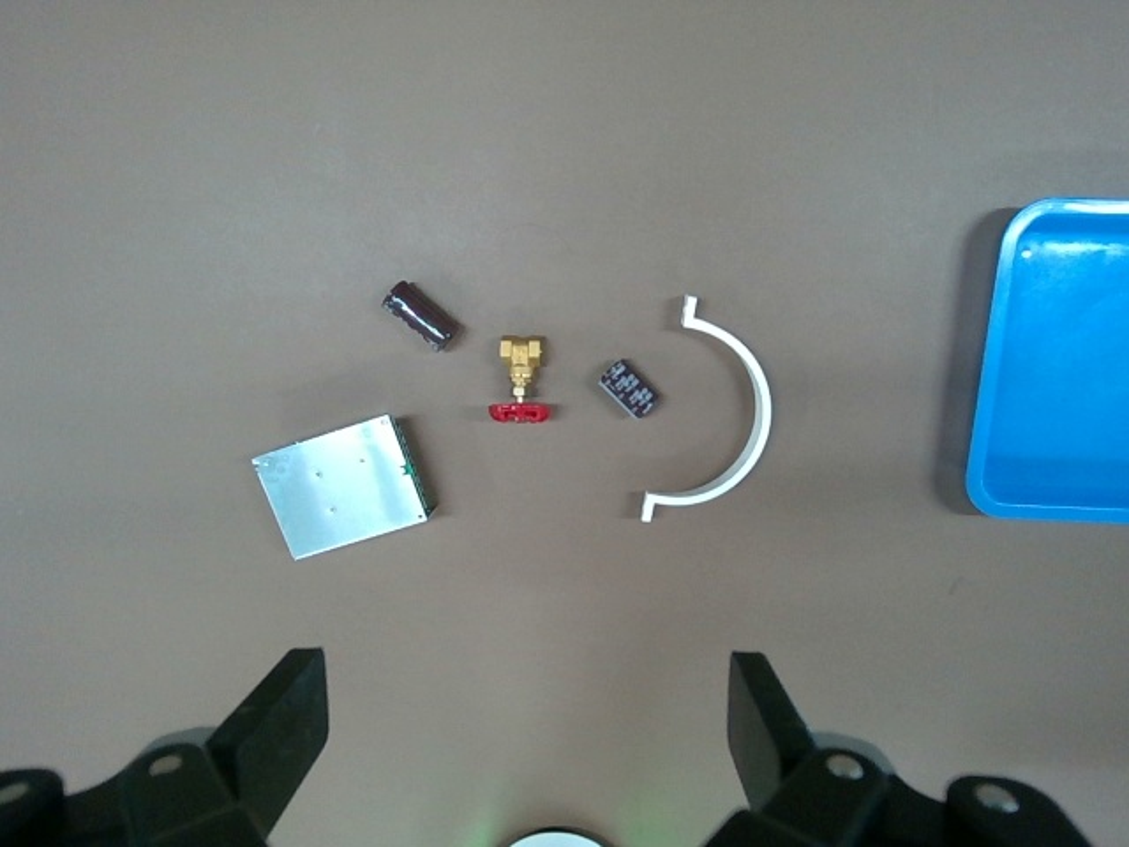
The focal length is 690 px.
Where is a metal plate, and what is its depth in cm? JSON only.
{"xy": [343, 486], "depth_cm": 59.2}
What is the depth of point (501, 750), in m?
0.68
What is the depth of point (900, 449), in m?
0.61
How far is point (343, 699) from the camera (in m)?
0.68
